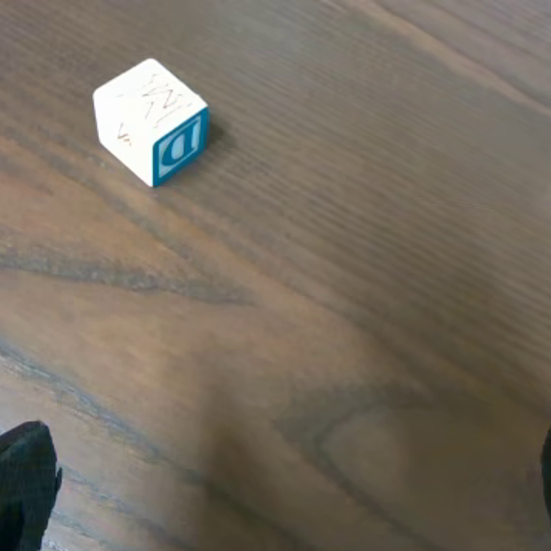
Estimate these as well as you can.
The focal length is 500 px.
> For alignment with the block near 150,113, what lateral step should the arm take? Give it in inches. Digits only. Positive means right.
-2.0
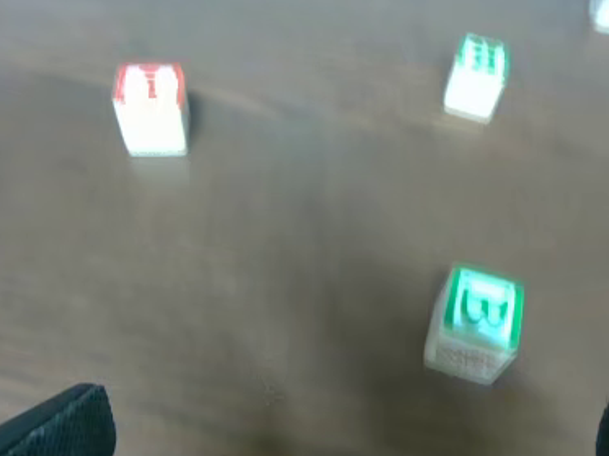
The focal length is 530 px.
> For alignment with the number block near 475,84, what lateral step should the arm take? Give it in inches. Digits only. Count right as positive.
+2.8
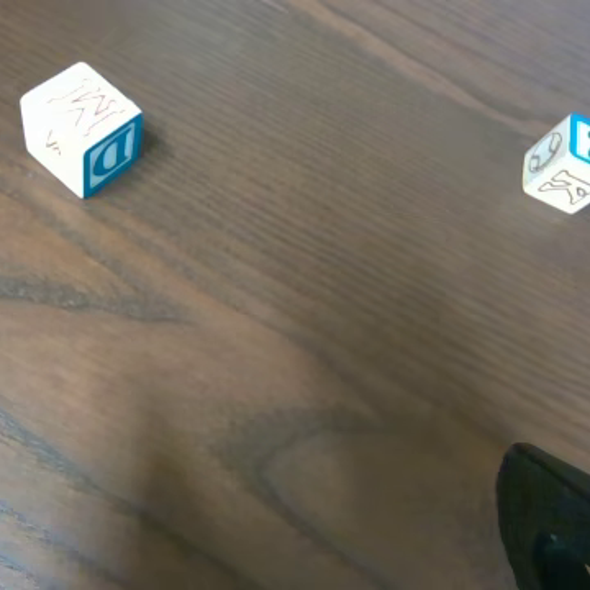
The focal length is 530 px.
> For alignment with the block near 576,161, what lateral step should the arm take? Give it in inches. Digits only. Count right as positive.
+6.1
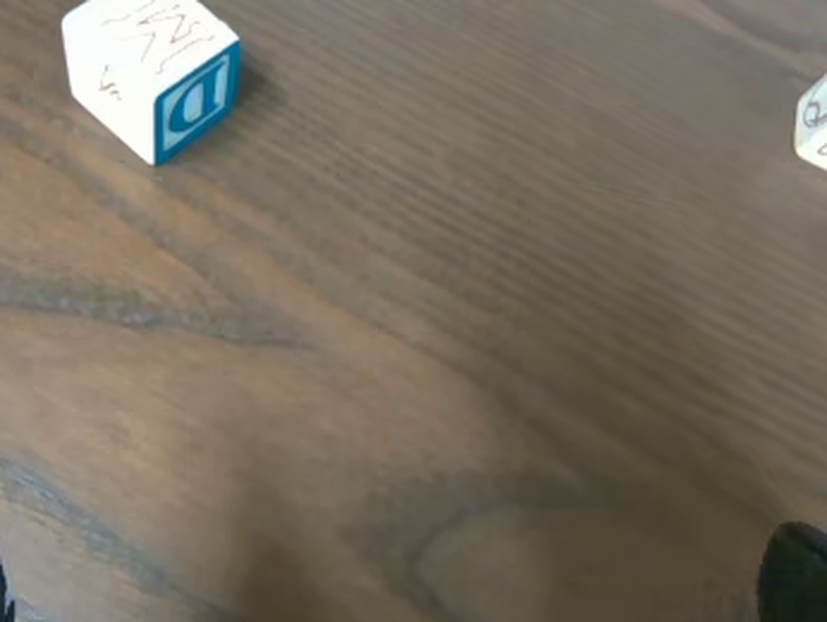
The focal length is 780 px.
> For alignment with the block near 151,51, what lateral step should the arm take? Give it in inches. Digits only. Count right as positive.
-2.0
